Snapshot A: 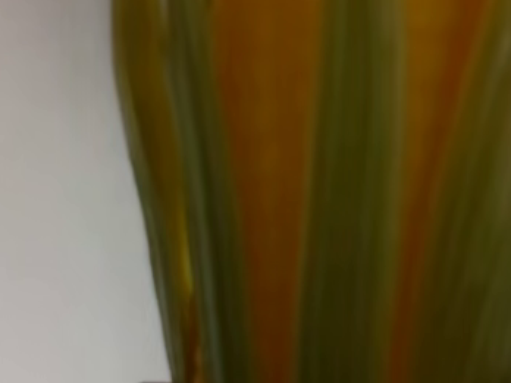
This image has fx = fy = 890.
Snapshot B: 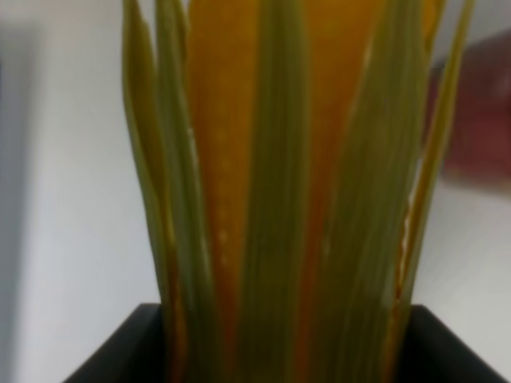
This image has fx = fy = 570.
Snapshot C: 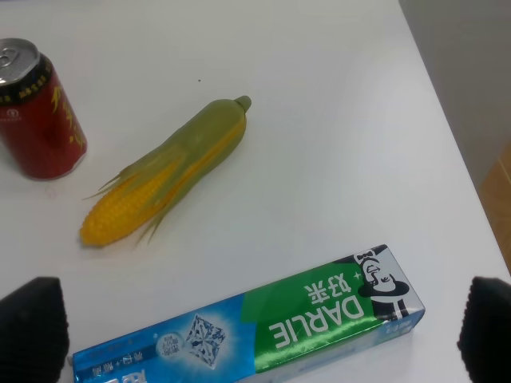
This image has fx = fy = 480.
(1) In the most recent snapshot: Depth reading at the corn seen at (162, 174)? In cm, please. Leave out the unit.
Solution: 41.9
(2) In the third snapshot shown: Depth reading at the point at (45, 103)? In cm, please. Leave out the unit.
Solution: 40.4
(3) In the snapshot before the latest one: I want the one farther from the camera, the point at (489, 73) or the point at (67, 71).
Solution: point at (67, 71)
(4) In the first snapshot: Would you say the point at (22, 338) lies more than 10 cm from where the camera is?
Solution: Yes.
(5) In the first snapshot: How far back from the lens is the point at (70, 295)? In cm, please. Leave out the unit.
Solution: 21.5
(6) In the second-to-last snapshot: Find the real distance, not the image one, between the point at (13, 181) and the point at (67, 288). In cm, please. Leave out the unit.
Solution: 5.4
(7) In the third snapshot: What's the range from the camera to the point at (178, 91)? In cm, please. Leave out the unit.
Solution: 54.8
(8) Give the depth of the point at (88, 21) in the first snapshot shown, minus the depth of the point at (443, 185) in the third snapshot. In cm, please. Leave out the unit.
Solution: -26.7
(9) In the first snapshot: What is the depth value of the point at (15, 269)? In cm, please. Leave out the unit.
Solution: 21.1
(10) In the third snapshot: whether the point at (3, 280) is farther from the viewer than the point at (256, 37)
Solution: No.
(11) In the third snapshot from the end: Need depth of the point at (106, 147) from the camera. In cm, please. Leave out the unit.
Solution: 21.2
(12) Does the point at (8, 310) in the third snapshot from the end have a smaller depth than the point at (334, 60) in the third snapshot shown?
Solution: Yes.
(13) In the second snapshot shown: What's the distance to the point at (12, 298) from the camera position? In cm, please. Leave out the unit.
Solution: 26.5
